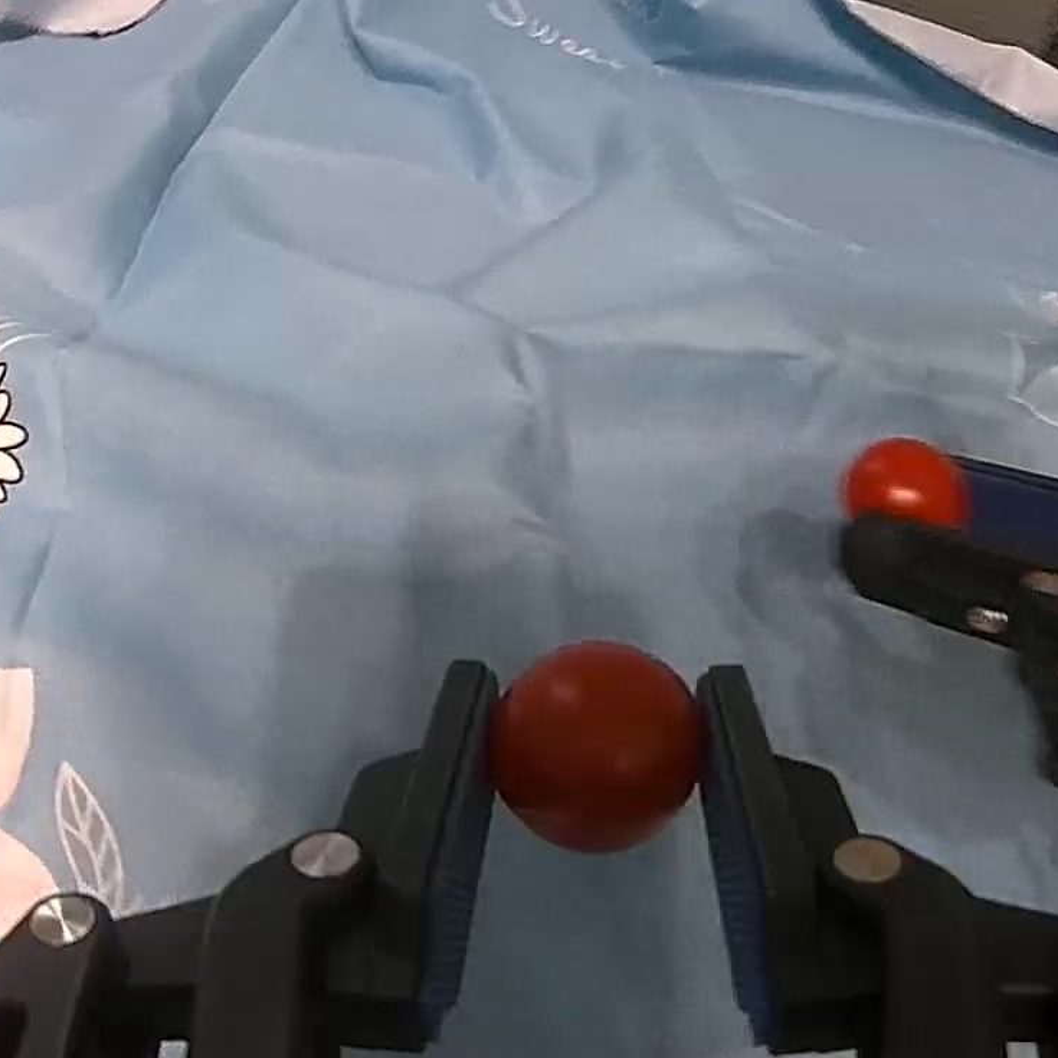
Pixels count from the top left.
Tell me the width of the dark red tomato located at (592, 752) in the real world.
27 millimeters.

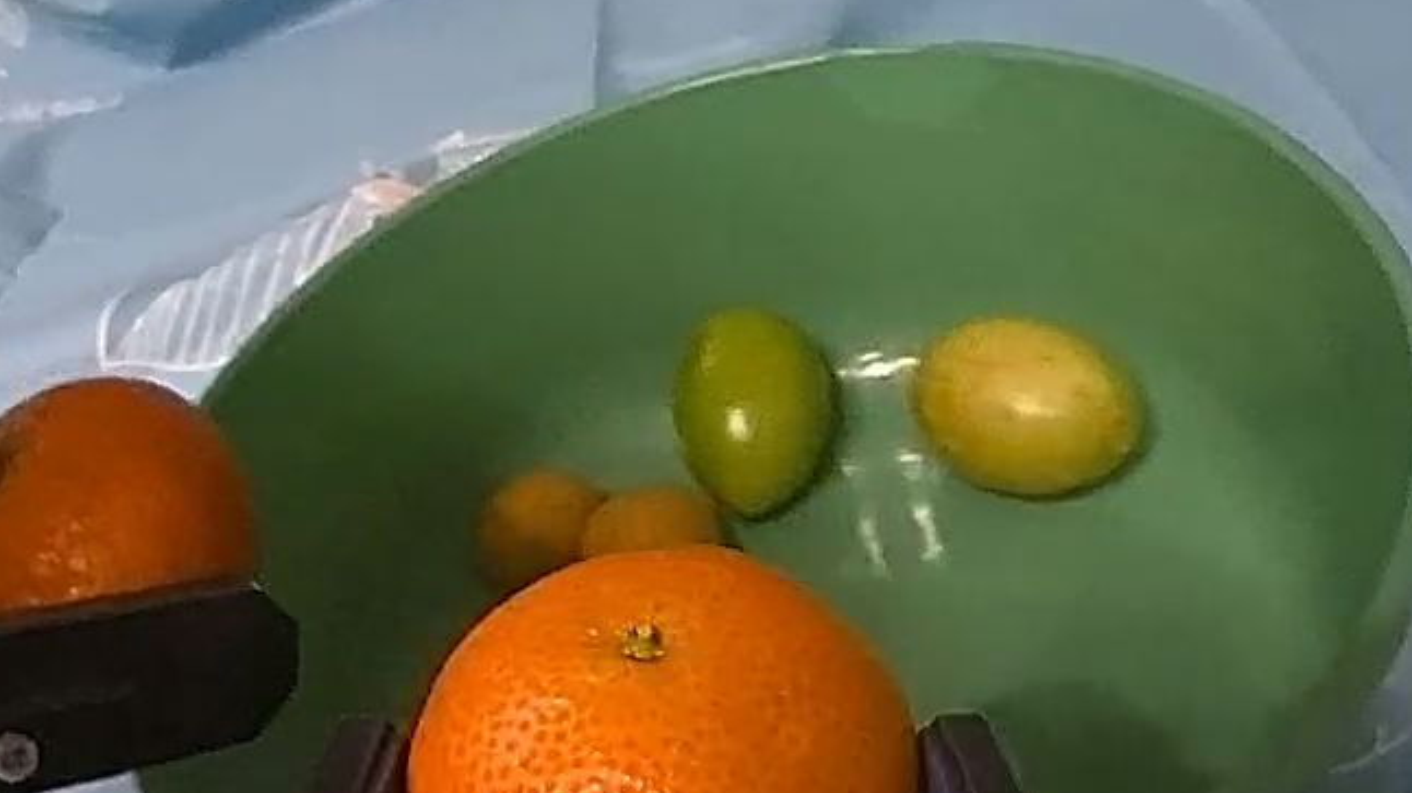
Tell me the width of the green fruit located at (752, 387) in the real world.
38 millimeters.

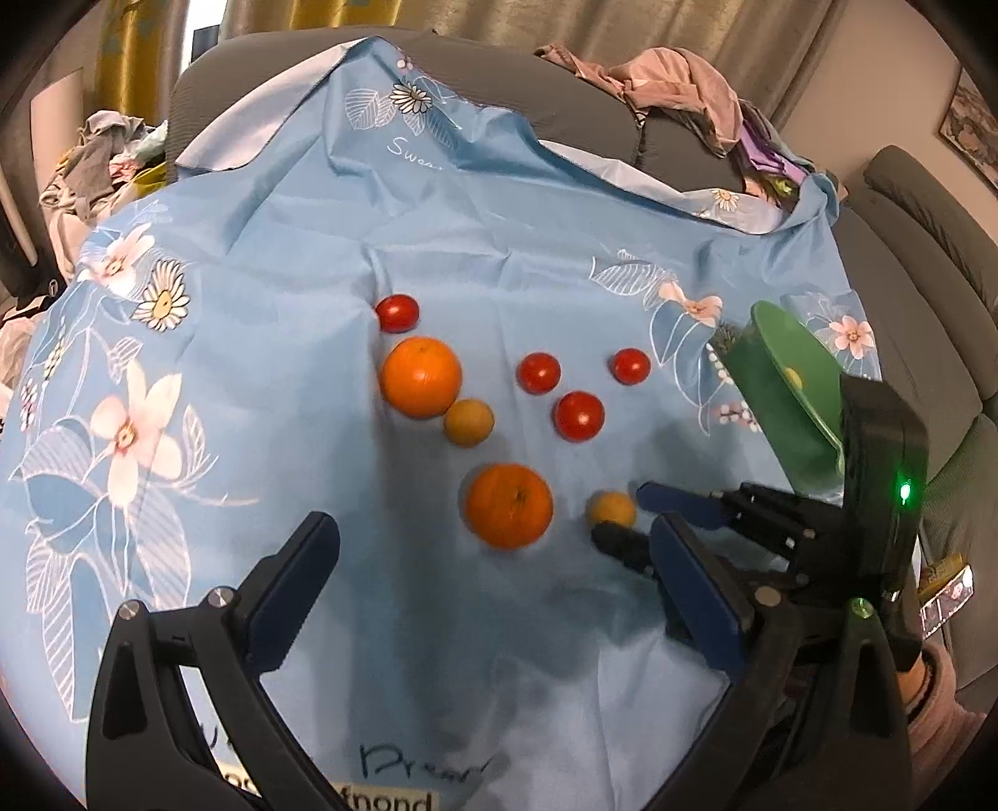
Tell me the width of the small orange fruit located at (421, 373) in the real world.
43 millimeters.

